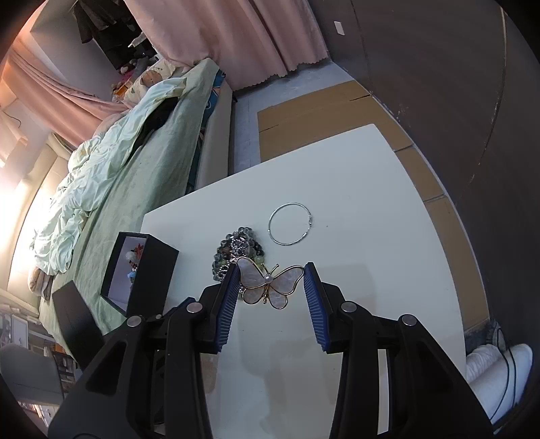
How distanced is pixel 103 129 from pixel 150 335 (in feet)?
6.149

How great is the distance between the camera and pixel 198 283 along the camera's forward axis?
0.247 m

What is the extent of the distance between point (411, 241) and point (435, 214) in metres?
0.574

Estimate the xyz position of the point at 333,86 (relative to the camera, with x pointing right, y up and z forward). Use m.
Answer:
(0.406, 0.831, 1.093)

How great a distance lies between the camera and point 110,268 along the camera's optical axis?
0.261 m

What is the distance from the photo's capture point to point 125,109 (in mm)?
1353

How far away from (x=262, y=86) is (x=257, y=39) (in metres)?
0.446

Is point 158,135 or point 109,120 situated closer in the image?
point 158,135

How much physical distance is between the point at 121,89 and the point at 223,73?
3.396ft

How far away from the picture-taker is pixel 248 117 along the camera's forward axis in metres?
1.287

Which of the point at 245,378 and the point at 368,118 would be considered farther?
the point at 368,118

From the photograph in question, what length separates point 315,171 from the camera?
0.252 metres

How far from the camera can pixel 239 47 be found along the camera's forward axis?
1.099m

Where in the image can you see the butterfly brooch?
(270,285)

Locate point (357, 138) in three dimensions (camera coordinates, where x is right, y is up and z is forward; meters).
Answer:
(0.116, 0.103, 0.245)

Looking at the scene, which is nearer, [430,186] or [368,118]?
[430,186]

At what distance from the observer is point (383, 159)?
0.215 meters

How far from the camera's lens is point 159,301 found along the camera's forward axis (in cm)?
24.4
